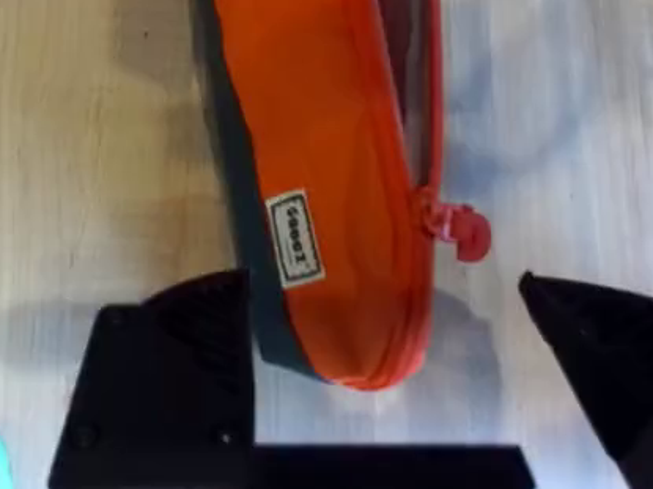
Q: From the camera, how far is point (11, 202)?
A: Roughly 10 inches.
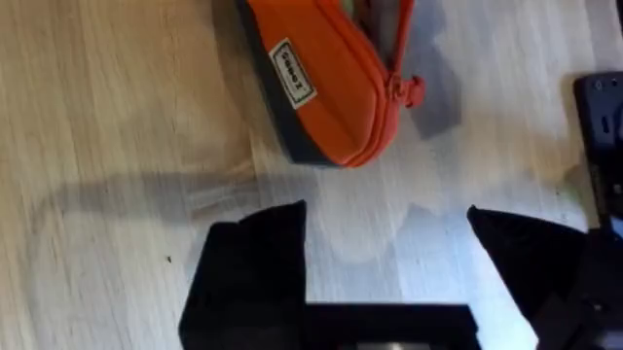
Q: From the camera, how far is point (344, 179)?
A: Roughly 10 inches.
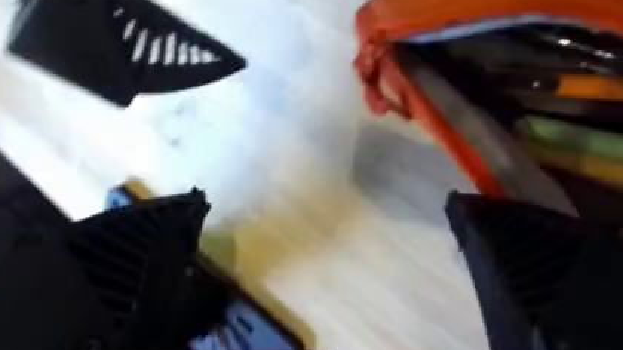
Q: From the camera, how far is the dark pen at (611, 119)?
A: Roughly 9 inches.
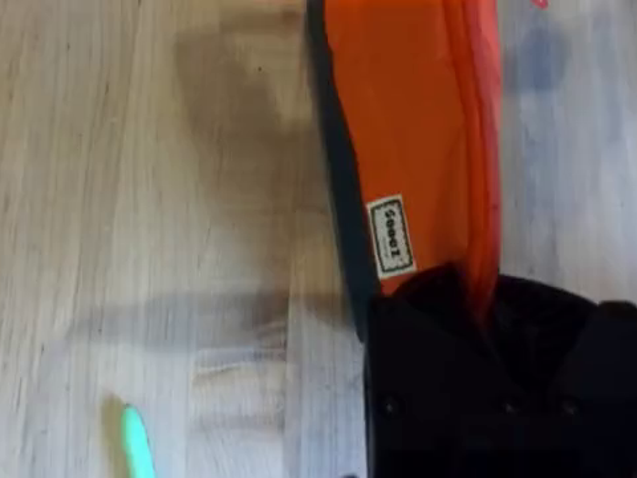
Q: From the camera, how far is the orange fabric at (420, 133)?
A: Roughly 8 inches.
